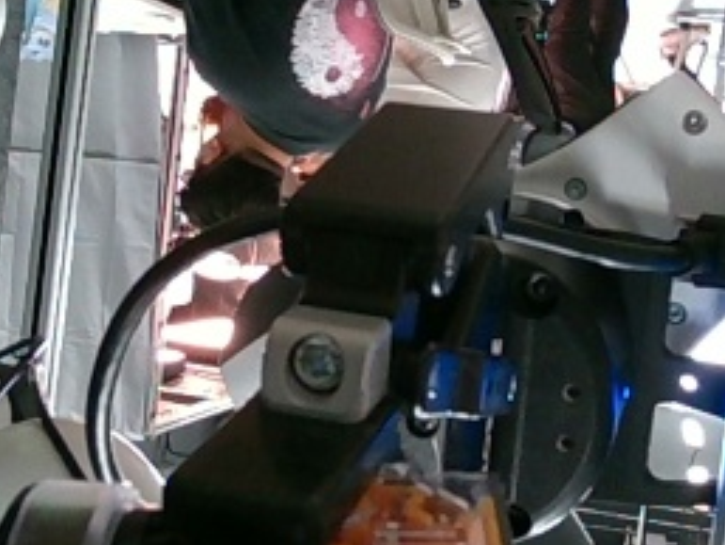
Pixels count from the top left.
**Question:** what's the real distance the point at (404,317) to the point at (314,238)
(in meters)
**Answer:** 0.022 m

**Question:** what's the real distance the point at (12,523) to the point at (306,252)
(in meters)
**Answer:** 0.068 m

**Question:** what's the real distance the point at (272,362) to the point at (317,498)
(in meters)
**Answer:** 0.032 m

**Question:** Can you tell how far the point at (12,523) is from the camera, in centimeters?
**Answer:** 16.1 cm

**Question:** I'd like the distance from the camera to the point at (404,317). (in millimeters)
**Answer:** 191 mm

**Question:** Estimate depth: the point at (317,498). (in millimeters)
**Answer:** 154 mm

